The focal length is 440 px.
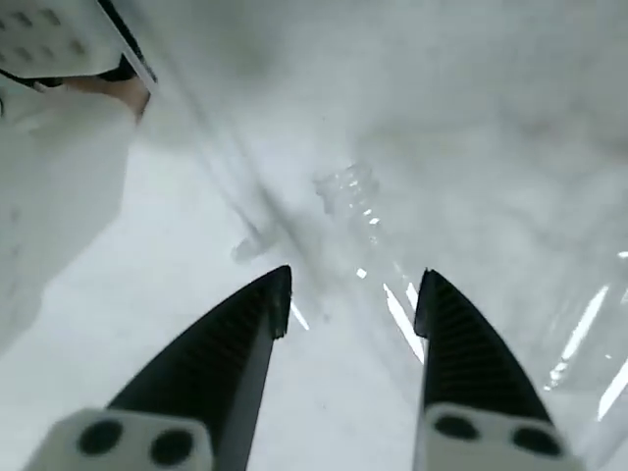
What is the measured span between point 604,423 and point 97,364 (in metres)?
0.260

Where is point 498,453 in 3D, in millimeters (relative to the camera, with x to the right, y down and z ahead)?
(28, 35, 71)

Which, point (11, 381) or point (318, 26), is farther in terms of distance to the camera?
point (11, 381)

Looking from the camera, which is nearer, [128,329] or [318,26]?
[318,26]

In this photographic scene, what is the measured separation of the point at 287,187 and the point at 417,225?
2.17 inches

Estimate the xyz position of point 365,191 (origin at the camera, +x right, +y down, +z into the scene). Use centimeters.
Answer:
(1.7, -1.8, 17.6)

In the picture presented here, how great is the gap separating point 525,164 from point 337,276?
0.087 meters

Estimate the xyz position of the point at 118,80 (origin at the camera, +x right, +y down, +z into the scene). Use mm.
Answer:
(-77, -58, 167)

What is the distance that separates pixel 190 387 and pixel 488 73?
13.9 cm

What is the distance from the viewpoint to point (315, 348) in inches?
8.30

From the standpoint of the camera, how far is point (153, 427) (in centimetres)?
7.4

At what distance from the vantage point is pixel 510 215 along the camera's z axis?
0.581 feet

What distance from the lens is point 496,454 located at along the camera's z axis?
71 mm

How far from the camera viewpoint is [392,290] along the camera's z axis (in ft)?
0.640

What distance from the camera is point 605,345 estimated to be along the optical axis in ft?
0.664

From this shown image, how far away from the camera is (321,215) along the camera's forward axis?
181 millimetres

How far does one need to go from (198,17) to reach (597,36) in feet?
0.446

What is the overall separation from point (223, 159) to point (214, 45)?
0.134 ft

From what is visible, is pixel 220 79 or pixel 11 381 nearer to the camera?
pixel 220 79

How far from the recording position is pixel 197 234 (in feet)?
0.618

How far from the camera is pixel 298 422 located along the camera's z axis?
0.758ft
